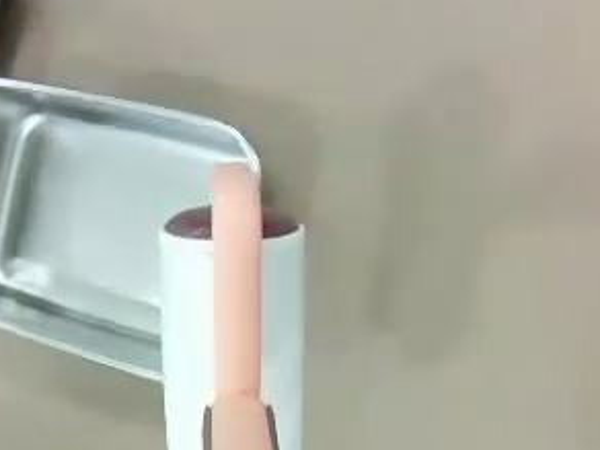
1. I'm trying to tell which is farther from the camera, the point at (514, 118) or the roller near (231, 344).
The point at (514, 118).
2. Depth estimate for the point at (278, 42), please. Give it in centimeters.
39.8 cm.
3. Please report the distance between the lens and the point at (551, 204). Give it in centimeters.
36.4 cm.
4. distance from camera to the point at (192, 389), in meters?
0.203 m.
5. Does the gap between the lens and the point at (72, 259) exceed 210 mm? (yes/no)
Yes.
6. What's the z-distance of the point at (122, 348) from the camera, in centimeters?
39.3 cm.
